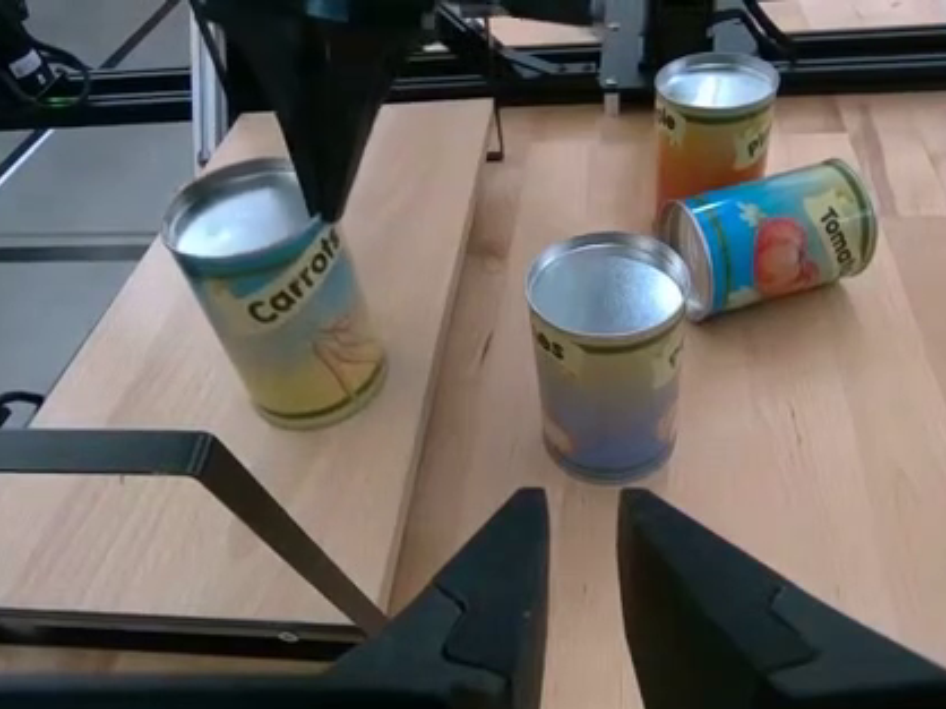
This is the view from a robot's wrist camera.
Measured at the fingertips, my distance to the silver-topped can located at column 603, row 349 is 19 centimetres.
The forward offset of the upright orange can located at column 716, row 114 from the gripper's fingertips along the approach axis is 32 centimetres.
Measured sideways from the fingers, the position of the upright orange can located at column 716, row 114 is 9 centimetres right.
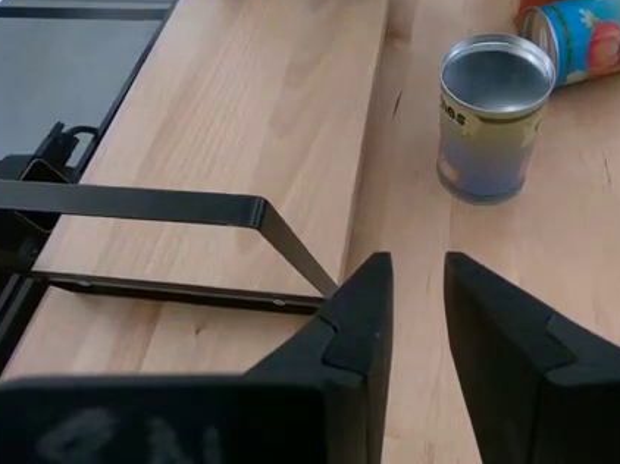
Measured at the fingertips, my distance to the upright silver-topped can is 18 centimetres.
